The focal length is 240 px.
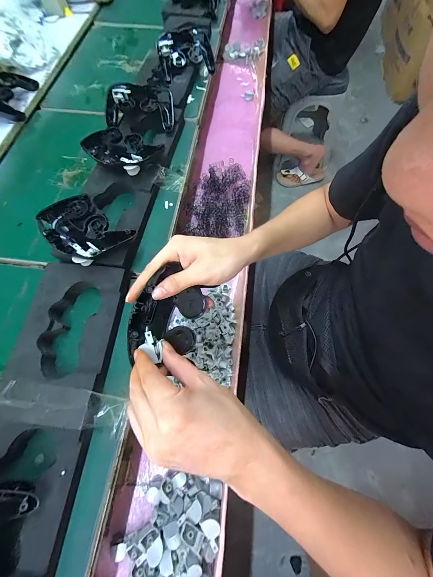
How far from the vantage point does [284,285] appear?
54.8cm

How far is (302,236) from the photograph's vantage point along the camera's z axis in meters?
0.386

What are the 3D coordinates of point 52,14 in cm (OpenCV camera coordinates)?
(-51.9, -87.9, 74.4)

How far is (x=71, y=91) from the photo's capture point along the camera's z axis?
1.991 ft

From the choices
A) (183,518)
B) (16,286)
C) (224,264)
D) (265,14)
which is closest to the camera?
(224,264)

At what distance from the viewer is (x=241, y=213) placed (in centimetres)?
55.9

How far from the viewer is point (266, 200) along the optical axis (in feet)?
4.733

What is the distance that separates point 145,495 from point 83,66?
0.953 m

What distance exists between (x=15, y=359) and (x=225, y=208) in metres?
0.468

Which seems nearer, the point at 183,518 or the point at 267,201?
the point at 183,518

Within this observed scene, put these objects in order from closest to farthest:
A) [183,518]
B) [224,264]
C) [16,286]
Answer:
1. [224,264]
2. [183,518]
3. [16,286]

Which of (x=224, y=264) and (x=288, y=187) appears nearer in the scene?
(x=224, y=264)

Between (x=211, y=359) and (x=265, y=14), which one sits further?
(x=265, y=14)

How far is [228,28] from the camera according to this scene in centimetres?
82.6

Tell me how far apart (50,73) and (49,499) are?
91.2 cm

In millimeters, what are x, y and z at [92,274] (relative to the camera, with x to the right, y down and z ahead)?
(-194, -25, 397)

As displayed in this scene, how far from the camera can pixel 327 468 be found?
0.950 metres

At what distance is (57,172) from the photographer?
52.2cm

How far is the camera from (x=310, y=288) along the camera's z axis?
0.477 m

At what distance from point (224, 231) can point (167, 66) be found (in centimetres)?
44.8

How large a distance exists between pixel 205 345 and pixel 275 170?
4.226 ft

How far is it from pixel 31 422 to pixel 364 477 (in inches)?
43.70

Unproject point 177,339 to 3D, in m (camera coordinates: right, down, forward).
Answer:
(-0.044, 0.058, 0.298)
